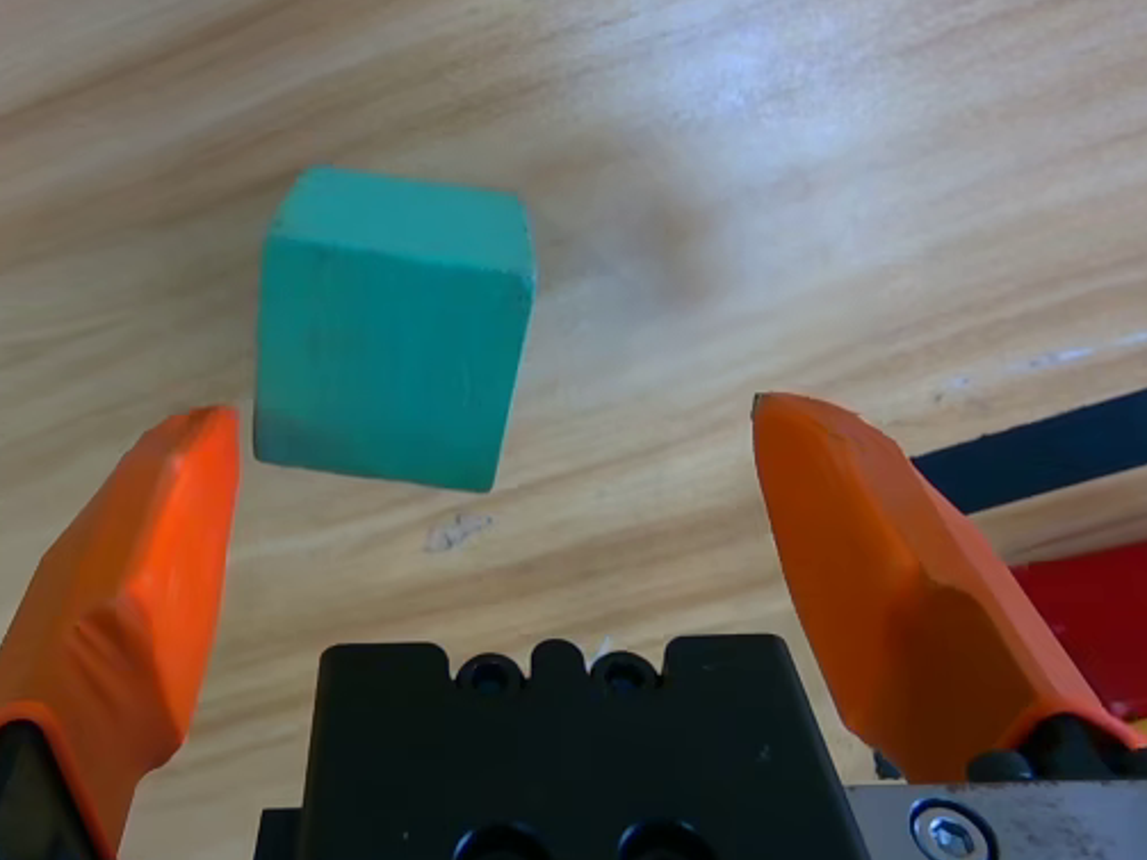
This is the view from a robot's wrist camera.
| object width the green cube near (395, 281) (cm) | 4.0 |
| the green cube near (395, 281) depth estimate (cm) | 13.3 |
